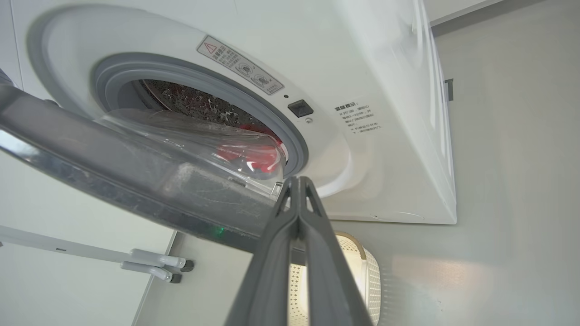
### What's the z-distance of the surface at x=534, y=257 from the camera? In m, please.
0.338 m

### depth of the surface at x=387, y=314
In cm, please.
45.8 cm

